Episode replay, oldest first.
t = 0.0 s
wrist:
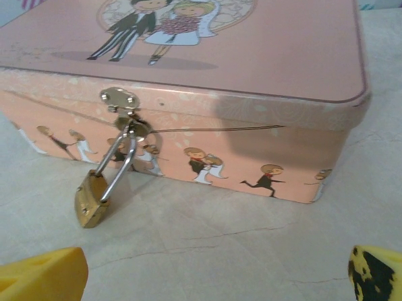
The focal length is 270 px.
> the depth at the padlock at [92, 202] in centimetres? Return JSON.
{"answer_cm": 16.4}
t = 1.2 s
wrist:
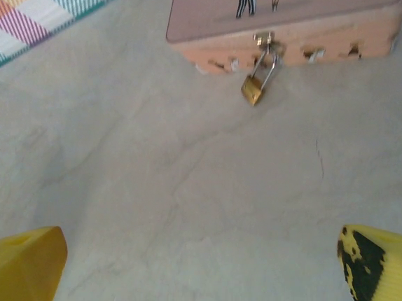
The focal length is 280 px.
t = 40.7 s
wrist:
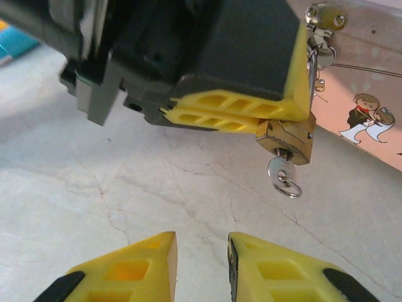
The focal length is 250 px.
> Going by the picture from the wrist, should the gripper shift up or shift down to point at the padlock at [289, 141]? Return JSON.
{"answer": "up"}
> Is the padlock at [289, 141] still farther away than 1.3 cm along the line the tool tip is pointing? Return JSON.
{"answer": true}
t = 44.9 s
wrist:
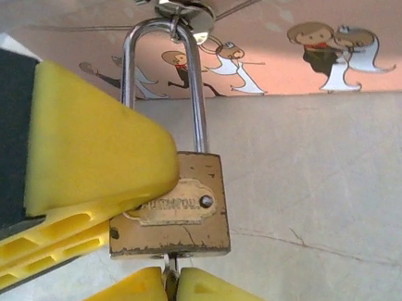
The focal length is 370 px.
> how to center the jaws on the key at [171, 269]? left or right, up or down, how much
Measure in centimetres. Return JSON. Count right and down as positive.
{"right_cm": -0.1, "down_cm": -0.7}
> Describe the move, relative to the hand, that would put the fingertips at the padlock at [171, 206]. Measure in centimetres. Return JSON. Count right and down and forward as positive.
{"right_cm": -0.1, "down_cm": -2.2, "forward_cm": 0.5}
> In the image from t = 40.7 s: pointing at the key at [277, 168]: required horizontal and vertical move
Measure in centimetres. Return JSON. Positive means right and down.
{"right_cm": 3.4, "down_cm": -1.7}
